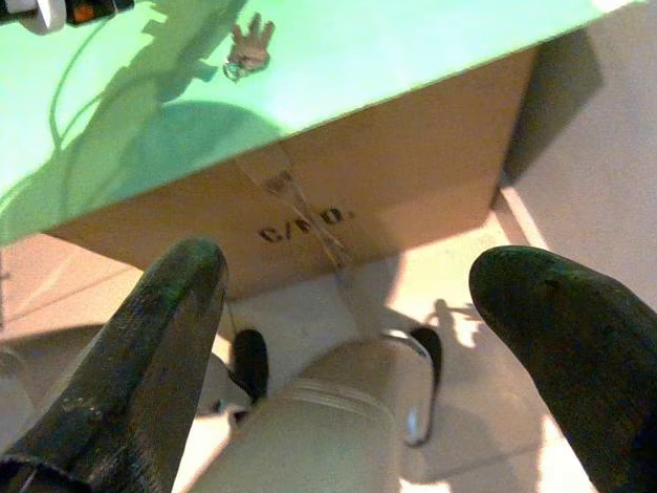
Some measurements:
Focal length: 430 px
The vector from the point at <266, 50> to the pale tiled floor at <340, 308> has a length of 0.54 meters.
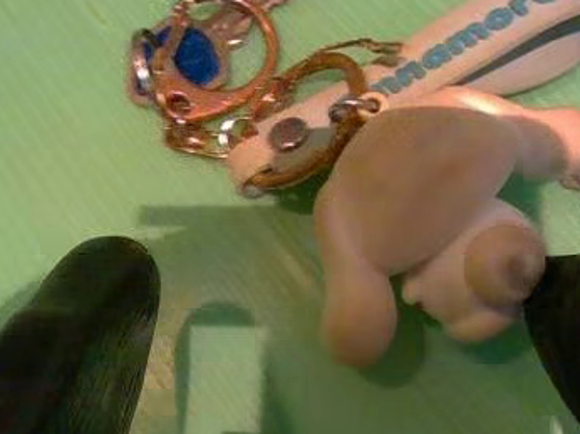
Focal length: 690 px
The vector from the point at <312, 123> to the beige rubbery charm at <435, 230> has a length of 0.03 meters.
